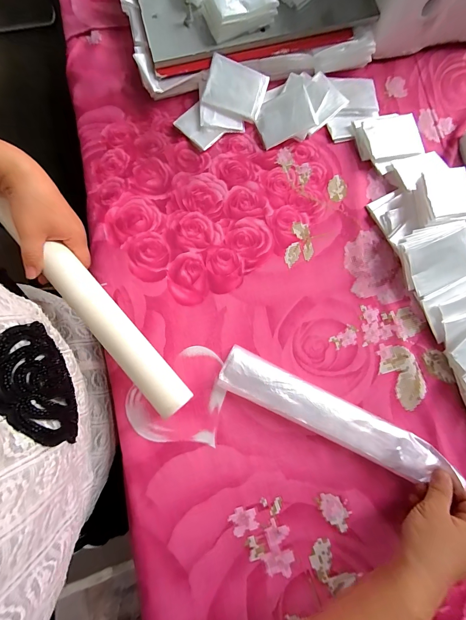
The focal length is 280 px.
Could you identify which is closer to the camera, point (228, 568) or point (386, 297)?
point (228, 568)

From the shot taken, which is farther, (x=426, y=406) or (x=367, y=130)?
(x=367, y=130)

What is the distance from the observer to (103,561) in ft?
2.007

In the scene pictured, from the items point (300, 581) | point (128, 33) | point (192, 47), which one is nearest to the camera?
point (300, 581)

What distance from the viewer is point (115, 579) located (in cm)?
70.5

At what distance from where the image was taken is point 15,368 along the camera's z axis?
0.699 ft

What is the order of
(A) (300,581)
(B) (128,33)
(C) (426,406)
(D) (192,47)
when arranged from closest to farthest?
(A) (300,581)
(C) (426,406)
(D) (192,47)
(B) (128,33)

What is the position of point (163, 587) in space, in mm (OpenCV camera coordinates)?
(-77, 306, 308)

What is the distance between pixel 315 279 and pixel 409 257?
0.118 m

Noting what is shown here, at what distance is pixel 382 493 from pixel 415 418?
9.7 centimetres

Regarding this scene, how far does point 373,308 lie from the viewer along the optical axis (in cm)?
37.6

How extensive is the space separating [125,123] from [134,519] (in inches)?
21.25

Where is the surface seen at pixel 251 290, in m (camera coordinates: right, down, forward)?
(0.026, -0.026, 0.378)

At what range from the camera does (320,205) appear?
406 millimetres

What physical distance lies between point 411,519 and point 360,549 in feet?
0.258

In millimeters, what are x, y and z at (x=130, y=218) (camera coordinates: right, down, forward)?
(-146, -131, 396)

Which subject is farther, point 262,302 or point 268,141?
point 268,141

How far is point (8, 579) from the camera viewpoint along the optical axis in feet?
0.556

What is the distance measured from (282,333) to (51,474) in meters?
0.270

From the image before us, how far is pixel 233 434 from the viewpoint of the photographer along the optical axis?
0.339m

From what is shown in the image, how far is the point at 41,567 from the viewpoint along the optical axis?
0.637 feet

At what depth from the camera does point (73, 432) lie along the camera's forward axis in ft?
0.761

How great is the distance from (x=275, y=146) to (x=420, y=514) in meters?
0.487
